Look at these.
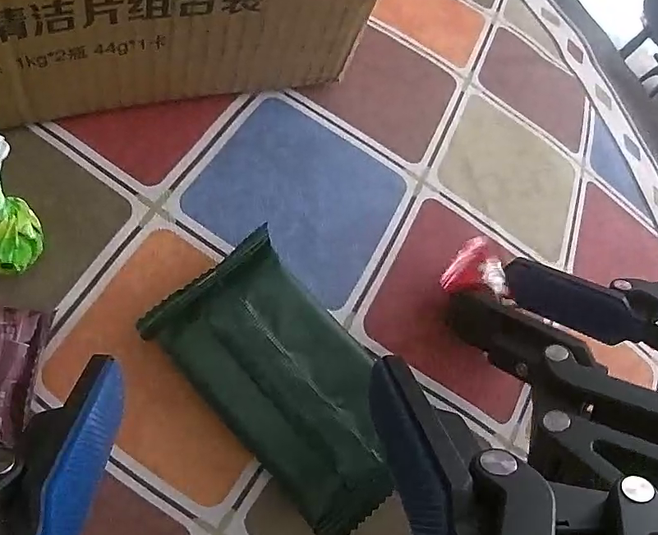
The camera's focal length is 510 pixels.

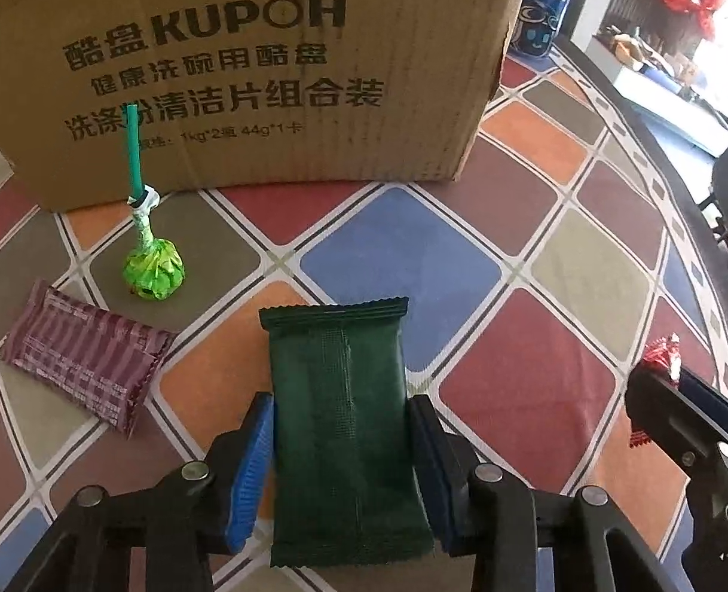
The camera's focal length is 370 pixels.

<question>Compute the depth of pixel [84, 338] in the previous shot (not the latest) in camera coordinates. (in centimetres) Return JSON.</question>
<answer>{"estimate_cm": 14.1}</answer>
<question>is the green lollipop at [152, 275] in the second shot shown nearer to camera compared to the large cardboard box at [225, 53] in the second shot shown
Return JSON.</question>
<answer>{"estimate": false}</answer>
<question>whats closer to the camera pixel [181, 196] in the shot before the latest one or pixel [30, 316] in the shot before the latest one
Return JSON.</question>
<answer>{"estimate": "pixel [30, 316] in the shot before the latest one"}</answer>
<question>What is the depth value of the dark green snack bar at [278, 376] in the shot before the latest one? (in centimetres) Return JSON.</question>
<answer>{"estimate_cm": 14.3}</answer>
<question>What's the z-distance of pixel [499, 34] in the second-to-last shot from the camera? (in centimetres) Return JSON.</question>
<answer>{"estimate_cm": 26.5}</answer>
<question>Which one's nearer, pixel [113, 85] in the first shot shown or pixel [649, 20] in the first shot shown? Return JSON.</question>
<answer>{"estimate": "pixel [113, 85] in the first shot shown"}</answer>
